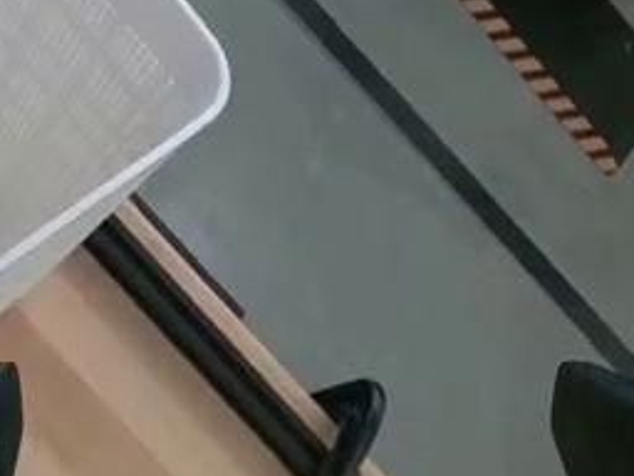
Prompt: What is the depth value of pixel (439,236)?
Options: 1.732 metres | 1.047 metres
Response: 1.732 metres

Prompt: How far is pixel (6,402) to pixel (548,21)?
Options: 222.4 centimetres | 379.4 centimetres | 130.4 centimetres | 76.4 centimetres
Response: 222.4 centimetres

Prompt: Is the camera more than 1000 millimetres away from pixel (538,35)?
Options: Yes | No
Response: Yes

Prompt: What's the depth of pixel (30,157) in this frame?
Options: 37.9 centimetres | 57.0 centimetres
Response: 37.9 centimetres

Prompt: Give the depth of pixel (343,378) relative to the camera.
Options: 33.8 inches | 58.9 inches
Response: 58.9 inches

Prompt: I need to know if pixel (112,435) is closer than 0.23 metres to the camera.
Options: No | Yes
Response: No

